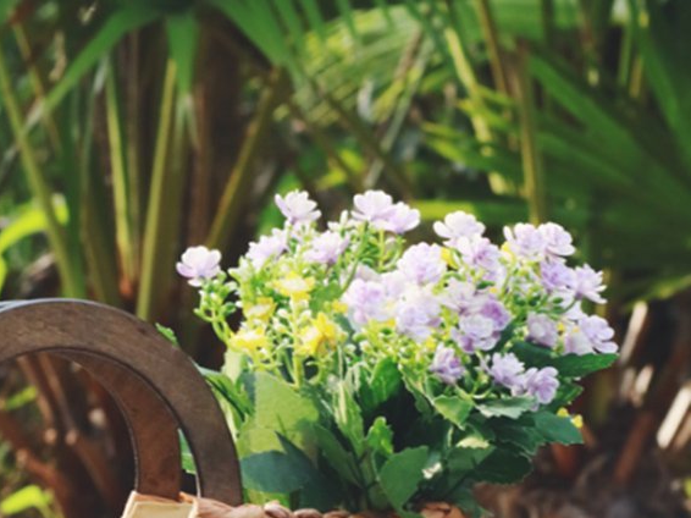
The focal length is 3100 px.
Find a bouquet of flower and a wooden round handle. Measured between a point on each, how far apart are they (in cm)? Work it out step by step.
Bouquet of flower: at (398, 352), depth: about 151.2 cm
Wooden round handle: at (95, 350), depth: about 151.4 cm
Offset in the image plane: about 14.8 cm
Depth offset = 151.4 - 151.2 = 0.2 cm
Total distance = sqrt(offset in the image plane^2 + depth offset^2) = sqrt(14.8^2 + 0.2^2) = 14.8 cm
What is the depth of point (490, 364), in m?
1.529
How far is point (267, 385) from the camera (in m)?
1.553
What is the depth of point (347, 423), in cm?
151.8
